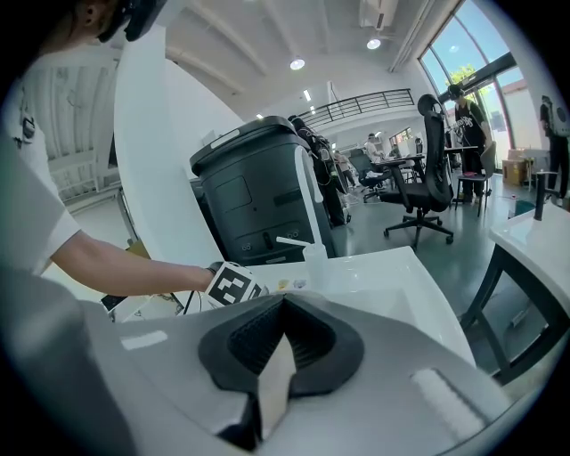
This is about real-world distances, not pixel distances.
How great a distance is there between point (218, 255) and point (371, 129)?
20.782 feet

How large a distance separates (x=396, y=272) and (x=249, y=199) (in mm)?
552

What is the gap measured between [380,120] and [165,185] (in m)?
6.316

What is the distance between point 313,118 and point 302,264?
596.8 centimetres

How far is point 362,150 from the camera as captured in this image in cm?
247.5

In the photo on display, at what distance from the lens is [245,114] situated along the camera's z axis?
4407 mm

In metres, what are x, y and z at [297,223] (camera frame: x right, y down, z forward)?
(0.051, -0.020, 0.561)

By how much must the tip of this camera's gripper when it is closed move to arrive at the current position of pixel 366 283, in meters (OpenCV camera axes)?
(0.203, 0.081, 0.179)

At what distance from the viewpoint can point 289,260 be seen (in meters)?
0.608

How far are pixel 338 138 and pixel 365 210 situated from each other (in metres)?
4.055

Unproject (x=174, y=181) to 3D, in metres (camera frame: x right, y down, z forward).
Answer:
(-0.452, -0.193, 0.435)

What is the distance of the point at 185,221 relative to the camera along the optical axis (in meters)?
0.467

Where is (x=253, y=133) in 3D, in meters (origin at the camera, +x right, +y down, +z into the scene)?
(-0.118, -0.348, 0.421)

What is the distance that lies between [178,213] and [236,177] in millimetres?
274

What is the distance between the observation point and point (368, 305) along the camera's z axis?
0.257 meters

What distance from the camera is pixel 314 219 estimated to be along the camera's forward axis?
28.1 cm

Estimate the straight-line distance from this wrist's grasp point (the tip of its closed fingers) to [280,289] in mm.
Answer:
297

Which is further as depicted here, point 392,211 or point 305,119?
point 305,119

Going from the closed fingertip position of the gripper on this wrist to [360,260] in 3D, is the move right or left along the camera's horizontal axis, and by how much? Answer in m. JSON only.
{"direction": "right", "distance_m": 0.218}

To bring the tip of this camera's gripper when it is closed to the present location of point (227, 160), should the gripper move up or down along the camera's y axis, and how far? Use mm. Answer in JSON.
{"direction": "up", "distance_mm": 333}

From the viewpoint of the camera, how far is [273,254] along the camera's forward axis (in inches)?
23.88

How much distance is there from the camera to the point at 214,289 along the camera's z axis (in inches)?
6.86

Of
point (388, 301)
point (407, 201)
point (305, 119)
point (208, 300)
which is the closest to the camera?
point (208, 300)

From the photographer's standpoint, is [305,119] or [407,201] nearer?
[407,201]

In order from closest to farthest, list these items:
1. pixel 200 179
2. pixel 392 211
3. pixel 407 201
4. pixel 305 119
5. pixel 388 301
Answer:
1. pixel 388 301
2. pixel 200 179
3. pixel 407 201
4. pixel 392 211
5. pixel 305 119

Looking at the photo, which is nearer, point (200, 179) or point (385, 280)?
point (385, 280)

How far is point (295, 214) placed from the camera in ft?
1.807
